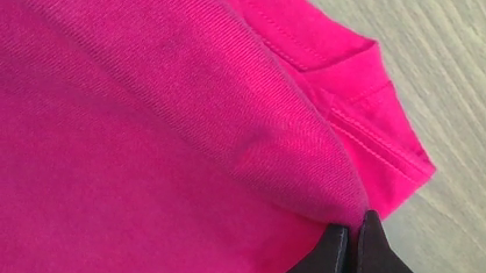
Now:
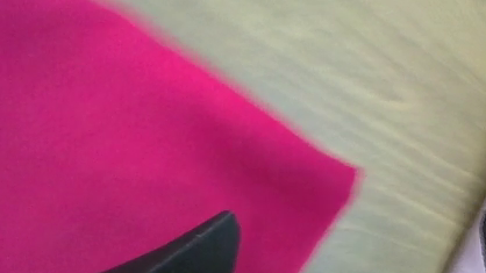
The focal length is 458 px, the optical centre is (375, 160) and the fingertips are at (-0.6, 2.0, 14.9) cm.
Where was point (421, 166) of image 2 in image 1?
out of view
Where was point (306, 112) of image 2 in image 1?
[457, 104]
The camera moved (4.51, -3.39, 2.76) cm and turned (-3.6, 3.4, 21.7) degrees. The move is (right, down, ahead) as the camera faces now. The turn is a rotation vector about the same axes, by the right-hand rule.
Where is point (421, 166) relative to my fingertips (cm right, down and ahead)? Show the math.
Match in image 1: out of view, so can't triangulate
Depth by eye ≈ 25.3 cm
Right of the camera = (x − centre x) × depth ÷ focal length = (421 − 375) × 25.3 ÷ 458 = 2.5 cm
Down from the camera = (y − centre y) × depth ÷ focal length = (166 − 160) × 25.3 ÷ 458 = 0.3 cm
Offset = (right, down, depth) − fingertips = (2.5, 0.3, 25.3) − (-0.6, 2.0, 14.9) = (3.1, -1.7, 10.4) cm
Would closing now pinch that exact spot? no
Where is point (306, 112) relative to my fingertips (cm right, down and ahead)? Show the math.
Match in image 1: (457, 104)
Lens distortion: small
Without the rotation = (457, 104) rotated by (3.6, -3.4, -21.7) degrees = (399, 54)
Parallax in x = 399 − 306 = 93 px
Pixels from centre = 399 − 375 = 24 px
Depth = (focal length × move right − pixels from centre × move ahead) ÷ parallax = (458 × 4.51 − 24 × 2.76) ÷ 93 = (2065.58 − 66.24) ÷ 93 = 1999.34 ÷ 93 = 21.5 cm
Right of the camera = (x − centre x) × depth ÷ focal length = (306 − 375) × 21.5 ÷ 458 = -3.2 cm
Down from the camera = (y − centre y) × depth ÷ focal length = (112 − 160) × 21.5 ÷ 458 = -2.3 cm
Offset = (right, down, depth) − fingertips = (-3.2, -2.3, 21.5) − (-0.6, 2.0, 14.9) = (-2.6, -4.3, 6.6) cm
Would closing now pinch that exact spot? no
